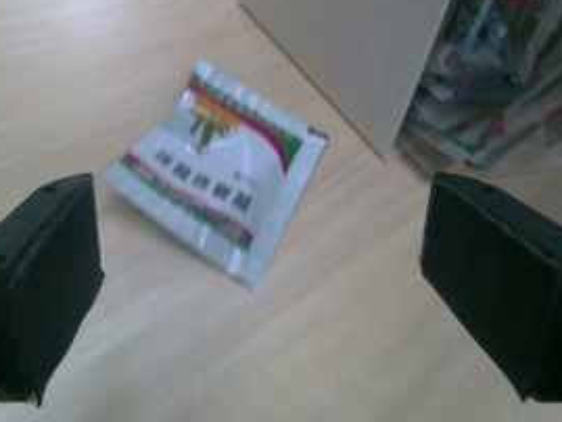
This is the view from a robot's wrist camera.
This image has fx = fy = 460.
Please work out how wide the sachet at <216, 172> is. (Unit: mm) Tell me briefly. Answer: Width-wise, the sachet at <216, 172> comes in at 67 millimeters.
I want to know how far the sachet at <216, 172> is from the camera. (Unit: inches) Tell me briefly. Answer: The sachet at <216, 172> is at a depth of 7.2 inches.
